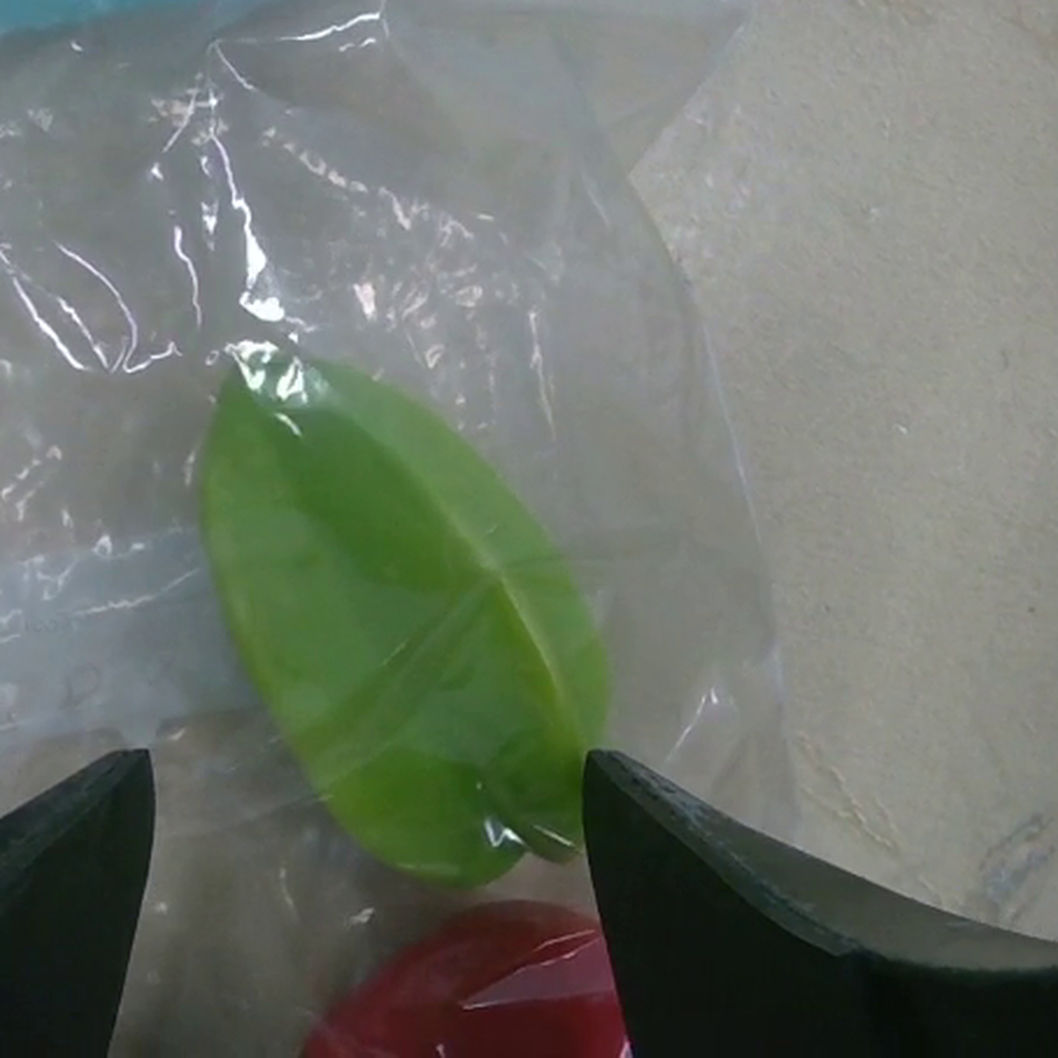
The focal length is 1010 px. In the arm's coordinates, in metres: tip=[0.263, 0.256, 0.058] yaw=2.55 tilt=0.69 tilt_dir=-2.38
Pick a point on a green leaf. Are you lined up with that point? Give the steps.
Green leaf: at (405, 619)
Going straight down, the gripper lands at: (352, 734)
Gap right in the image ~ 0.008 m
Gap up in the image ~ 0.019 m
Image right, in the arm's axes = (cos(yaw), sin(yaw)) = (cos(2.55), sin(2.55)) = (-0.830, 0.558)
Image up, in the arm's axes = (-sin(yaw), cos(yaw)) = (-0.558, -0.830)
Move = gap right * image right + gap up * image up = 0.008 * (-0.830, 0.558) + 0.019 * (-0.558, -0.830) = (-0.017, -0.011) m
New position = tip + move = (0.263, 0.256) + (-0.017, -0.011) = (0.246, 0.245) m
Distance to move = sqrt((-0.017)**2 + (-0.011)**2) = 0.02025 m
Lined up (within 0.02 m)? 0.02025 >= 0.02, so no
